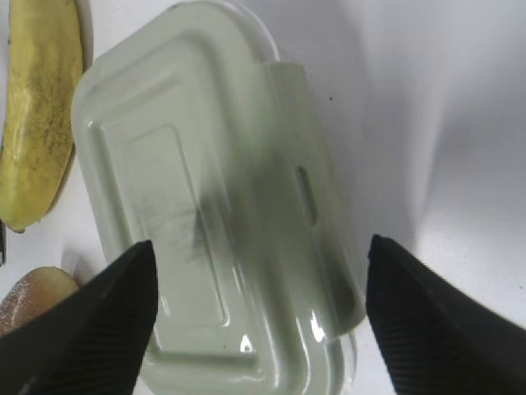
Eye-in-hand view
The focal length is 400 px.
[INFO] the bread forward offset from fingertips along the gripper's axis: 12 centimetres.
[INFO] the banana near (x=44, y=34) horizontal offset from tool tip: Left by 12 centimetres.
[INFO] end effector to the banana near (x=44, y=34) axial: 14 centimetres.
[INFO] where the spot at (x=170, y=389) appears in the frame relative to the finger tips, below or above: Below.
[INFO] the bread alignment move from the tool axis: Left by 14 centimetres; down by 10 centimetres.
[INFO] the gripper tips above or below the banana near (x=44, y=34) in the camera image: Below.
